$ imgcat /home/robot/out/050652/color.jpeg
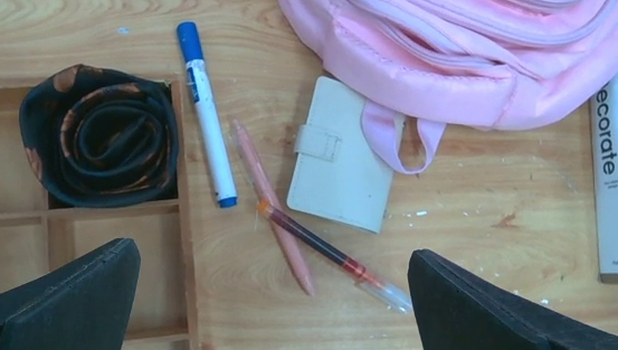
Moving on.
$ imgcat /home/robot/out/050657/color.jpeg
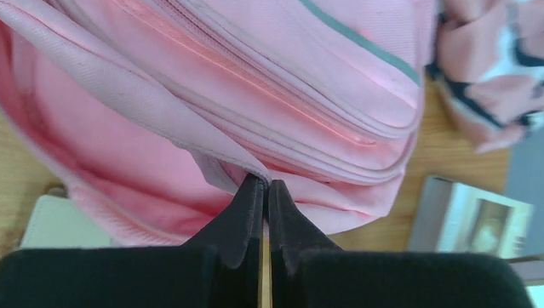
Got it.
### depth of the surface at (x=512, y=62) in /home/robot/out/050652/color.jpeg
roughly 35.4 cm

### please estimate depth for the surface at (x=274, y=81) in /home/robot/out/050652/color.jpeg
roughly 38.5 cm

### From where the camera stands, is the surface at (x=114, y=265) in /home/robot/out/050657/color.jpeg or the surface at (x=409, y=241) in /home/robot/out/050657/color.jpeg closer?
the surface at (x=114, y=265) in /home/robot/out/050657/color.jpeg

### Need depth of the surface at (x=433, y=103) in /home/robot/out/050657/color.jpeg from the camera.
roughly 49.4 cm

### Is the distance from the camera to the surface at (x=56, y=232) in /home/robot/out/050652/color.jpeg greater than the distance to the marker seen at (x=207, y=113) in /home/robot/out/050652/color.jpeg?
no

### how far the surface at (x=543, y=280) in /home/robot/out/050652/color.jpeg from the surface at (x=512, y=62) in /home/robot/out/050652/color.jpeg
roughly 18.0 cm

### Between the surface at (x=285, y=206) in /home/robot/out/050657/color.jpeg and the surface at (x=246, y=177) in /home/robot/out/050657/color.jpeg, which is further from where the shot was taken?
the surface at (x=246, y=177) in /home/robot/out/050657/color.jpeg

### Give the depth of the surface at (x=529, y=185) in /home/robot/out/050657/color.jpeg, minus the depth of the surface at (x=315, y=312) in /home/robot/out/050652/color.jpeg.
29.8 cm

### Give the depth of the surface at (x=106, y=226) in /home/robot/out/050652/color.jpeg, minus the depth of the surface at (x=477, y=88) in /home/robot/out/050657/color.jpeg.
-9.6 cm

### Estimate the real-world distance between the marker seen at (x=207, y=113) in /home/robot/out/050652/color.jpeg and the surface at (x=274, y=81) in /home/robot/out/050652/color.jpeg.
roughly 6.4 cm

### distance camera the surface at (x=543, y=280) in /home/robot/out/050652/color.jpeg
roughly 40.5 cm

